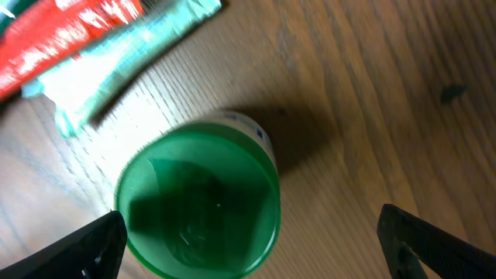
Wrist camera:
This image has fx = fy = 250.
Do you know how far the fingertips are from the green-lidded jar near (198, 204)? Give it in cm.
about 2.0 cm
